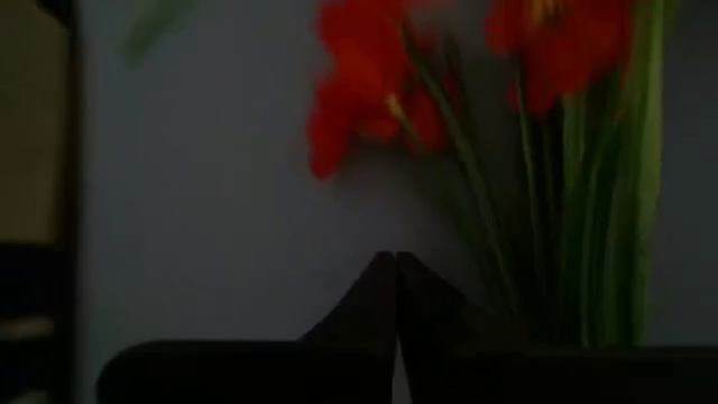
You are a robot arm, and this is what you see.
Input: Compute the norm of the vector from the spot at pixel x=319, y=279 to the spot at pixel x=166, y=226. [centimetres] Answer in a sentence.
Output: The actual distance between the spot at pixel x=319, y=279 and the spot at pixel x=166, y=226 is close to 7 centimetres.
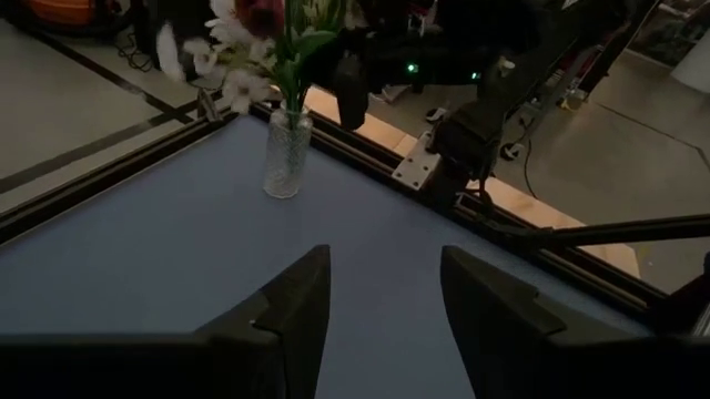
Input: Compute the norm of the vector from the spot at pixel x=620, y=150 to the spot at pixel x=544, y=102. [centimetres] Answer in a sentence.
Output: The actual distance between the spot at pixel x=620, y=150 and the spot at pixel x=544, y=102 is close to 88 centimetres.
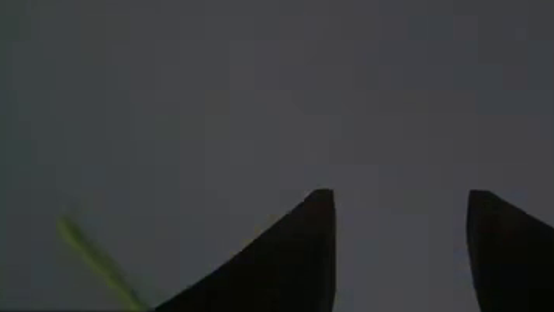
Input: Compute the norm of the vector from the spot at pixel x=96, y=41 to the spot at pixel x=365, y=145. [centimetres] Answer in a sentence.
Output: The actual distance between the spot at pixel x=96, y=41 and the spot at pixel x=365, y=145 is close to 12 centimetres.
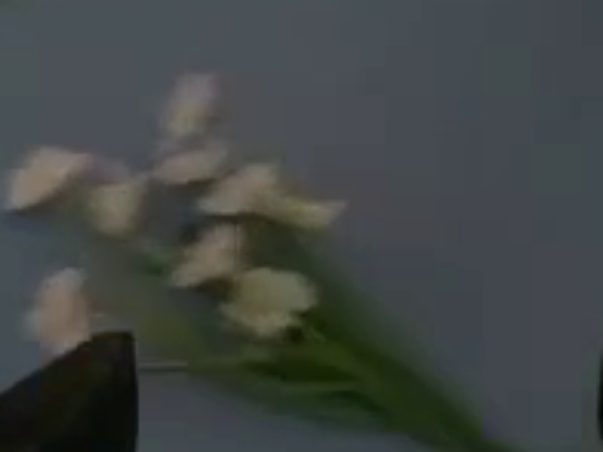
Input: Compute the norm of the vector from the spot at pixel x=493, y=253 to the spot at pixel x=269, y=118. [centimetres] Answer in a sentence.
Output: The actual distance between the spot at pixel x=493, y=253 and the spot at pixel x=269, y=118 is close to 12 centimetres.
